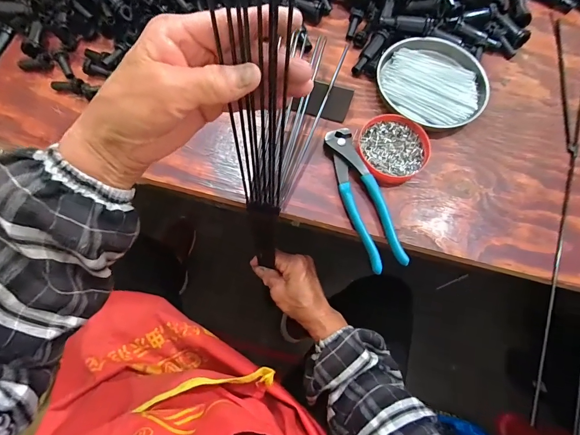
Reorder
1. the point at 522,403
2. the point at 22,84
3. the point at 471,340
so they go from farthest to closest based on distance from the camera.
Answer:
the point at 471,340 > the point at 522,403 > the point at 22,84

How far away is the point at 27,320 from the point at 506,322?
1076 millimetres

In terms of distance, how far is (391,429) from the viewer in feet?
1.05

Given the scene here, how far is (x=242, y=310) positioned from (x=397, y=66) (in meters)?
0.97

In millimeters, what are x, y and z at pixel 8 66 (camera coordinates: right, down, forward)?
(-355, -190, 403)

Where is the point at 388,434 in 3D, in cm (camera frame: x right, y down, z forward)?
(9.4, 20.7, 31.5)

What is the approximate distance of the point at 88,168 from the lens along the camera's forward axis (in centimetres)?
21.8

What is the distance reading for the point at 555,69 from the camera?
17.80 inches

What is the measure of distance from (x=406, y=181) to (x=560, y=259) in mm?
181

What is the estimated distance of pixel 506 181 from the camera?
0.39 meters

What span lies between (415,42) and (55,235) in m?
0.46

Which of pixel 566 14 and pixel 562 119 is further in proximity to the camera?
pixel 566 14

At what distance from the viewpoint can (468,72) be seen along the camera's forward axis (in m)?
0.43

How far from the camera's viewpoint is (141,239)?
2.955 feet

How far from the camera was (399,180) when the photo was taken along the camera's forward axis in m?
0.38

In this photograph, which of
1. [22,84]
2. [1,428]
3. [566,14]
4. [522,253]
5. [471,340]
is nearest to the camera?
[1,428]

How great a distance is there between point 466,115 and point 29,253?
451 mm

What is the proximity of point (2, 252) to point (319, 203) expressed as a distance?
0.28 m

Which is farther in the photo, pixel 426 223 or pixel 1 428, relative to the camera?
pixel 426 223

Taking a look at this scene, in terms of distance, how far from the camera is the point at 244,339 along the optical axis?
1148 mm

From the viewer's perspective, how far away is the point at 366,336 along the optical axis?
38.1cm

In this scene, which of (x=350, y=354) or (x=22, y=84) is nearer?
(x=350, y=354)

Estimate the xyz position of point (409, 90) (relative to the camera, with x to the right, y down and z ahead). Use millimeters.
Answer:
(148, -159, 415)
